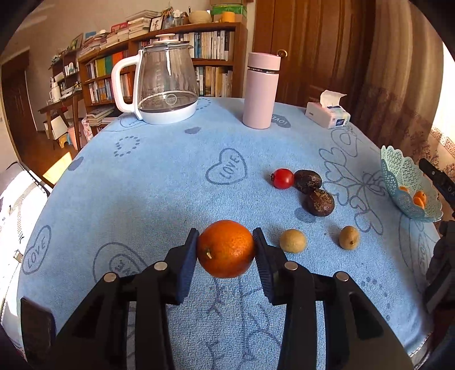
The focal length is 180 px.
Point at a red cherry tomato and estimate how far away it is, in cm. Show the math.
Position in the image: (281, 179)
Edges: (282, 168), (282, 189)
Span in the image = 189 - 168 = 21 px
Physical span ≈ 2.7 cm
Distance = focal length * physical span / span in the image = 180 * 2.7 / 21 = 23.1 cm
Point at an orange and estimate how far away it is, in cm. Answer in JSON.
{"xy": [226, 243], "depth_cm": 9.7}
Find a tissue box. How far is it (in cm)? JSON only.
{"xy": [329, 117], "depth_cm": 38.3}
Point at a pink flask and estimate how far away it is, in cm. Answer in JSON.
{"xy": [263, 71], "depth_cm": 27.4}
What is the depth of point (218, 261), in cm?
9.3
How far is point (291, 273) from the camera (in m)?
0.068
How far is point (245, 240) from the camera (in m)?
0.101
